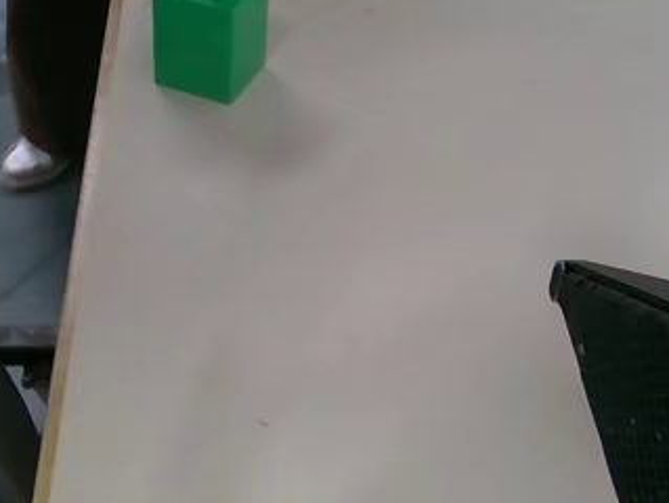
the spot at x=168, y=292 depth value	227mm
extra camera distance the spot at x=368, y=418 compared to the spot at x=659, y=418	117mm
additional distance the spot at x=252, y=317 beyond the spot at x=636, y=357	133mm
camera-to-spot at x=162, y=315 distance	220mm
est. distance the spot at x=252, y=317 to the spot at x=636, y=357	144mm
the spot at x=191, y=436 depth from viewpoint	195mm
